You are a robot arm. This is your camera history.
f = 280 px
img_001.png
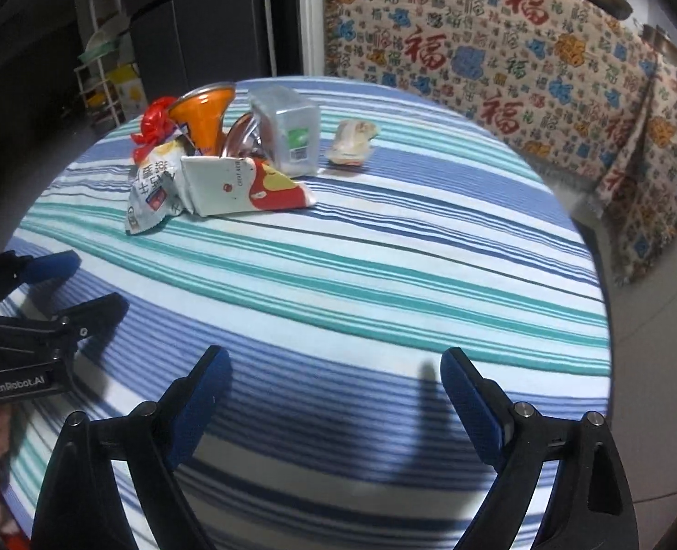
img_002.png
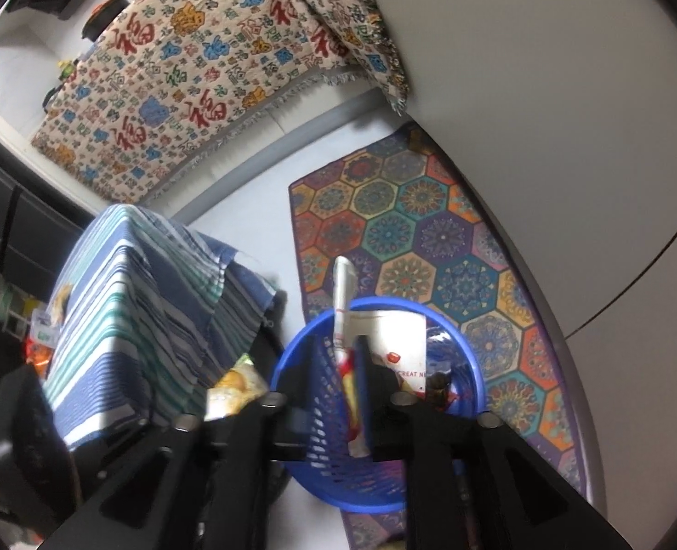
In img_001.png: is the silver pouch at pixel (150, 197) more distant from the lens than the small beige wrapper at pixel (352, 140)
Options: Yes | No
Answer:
No
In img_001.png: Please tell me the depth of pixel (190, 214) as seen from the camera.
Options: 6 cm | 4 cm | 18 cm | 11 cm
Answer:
18 cm
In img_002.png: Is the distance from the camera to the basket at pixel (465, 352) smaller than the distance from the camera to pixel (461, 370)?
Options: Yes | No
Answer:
Yes
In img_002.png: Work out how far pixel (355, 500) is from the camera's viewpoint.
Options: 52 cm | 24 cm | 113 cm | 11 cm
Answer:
24 cm
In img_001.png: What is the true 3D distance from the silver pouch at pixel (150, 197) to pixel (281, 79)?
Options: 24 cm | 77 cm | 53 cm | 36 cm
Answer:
36 cm
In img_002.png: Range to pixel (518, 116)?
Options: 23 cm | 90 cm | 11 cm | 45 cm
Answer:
23 cm
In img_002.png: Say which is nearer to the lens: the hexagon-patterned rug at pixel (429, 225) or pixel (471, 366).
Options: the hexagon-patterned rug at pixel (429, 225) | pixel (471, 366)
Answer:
pixel (471, 366)
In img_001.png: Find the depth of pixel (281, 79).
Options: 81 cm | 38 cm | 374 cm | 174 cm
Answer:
38 cm
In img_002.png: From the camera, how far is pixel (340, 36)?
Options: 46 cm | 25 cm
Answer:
46 cm
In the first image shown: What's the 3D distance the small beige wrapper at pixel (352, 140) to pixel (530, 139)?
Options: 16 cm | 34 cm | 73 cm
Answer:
73 cm
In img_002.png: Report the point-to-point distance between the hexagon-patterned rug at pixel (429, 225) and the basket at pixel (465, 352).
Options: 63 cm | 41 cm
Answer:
41 cm
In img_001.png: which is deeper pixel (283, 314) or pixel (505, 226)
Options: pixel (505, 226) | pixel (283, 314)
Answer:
pixel (505, 226)
